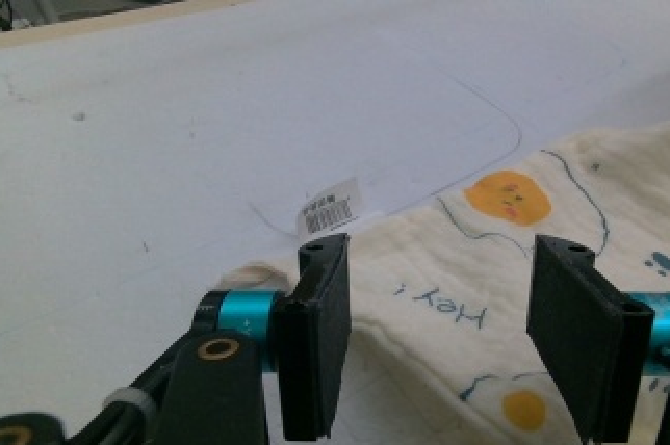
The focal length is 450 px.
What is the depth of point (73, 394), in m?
0.13
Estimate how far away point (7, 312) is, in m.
0.15
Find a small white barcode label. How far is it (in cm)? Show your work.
Location: (329, 206)
Opposite edges: (297, 223), (358, 196)
Apparent span = sqrt((358 - 297)^2 + (223 - 196)^2) = 67 px
Physical span ≈ 2.9 cm
Depth = focal length * physical span / apparent span = 450 * 2.9 / 67 = 19.5 cm
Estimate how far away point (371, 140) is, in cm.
22.3
